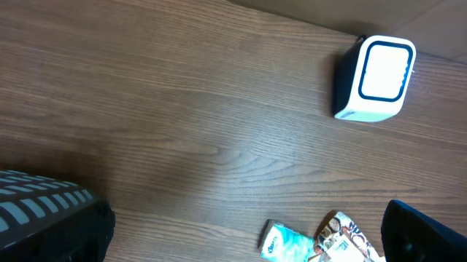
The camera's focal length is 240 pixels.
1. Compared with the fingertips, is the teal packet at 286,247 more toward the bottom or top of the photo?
Bottom
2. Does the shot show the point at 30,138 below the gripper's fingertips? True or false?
False
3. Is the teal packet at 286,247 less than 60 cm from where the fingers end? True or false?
True
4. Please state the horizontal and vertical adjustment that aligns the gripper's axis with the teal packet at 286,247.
7.9 cm to the right, then 24.6 cm down
